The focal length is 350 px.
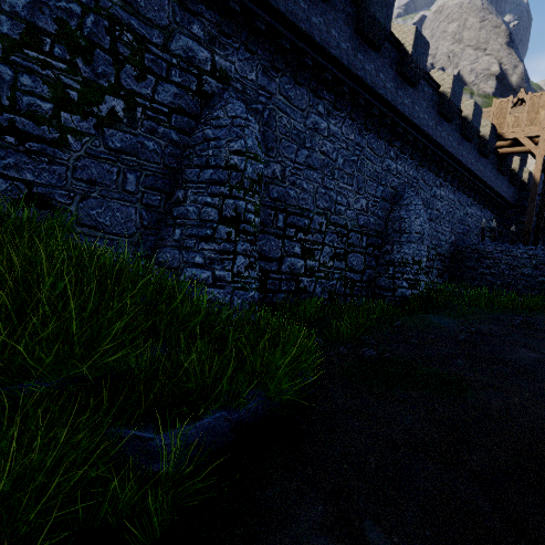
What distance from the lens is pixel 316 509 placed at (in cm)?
383

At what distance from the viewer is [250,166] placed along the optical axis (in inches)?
350

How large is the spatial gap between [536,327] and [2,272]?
1429cm

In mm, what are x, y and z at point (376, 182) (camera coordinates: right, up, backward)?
(4520, 3909, -15013)

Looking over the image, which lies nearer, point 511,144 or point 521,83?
point 511,144

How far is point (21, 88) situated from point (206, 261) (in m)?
4.84

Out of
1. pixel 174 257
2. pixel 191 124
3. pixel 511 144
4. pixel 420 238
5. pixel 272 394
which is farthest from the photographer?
pixel 511 144

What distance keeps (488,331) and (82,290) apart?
458 inches

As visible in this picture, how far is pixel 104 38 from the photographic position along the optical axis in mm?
7613

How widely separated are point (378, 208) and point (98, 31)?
1173 cm

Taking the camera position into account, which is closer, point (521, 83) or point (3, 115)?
point (3, 115)

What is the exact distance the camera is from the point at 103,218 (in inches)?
323

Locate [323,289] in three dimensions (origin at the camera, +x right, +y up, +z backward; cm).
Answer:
(200, -62, -1374)

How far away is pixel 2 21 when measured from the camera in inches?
258

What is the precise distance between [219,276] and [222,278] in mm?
85

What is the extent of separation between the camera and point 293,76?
1111 centimetres

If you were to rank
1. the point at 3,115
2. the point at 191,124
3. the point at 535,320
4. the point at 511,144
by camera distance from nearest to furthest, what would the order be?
the point at 3,115 → the point at 191,124 → the point at 535,320 → the point at 511,144

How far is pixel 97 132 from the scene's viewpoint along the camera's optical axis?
784cm

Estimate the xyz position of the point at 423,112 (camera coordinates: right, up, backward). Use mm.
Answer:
(7023, 7451, -15793)

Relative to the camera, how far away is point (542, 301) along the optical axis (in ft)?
53.4

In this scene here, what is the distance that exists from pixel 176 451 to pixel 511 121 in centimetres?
2534

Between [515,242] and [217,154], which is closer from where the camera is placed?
[217,154]

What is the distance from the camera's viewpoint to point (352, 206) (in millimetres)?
14131
